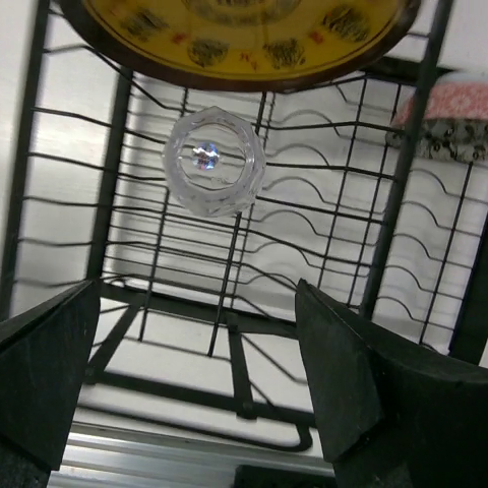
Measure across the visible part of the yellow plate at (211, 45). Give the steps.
Physical size ≈ 14.7 cm
Edges: (92, 45), (393, 45)
Size in the image = 393 - 92 = 301 px
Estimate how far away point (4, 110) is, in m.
0.45
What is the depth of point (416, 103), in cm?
20.2
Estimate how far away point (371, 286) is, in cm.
21.4
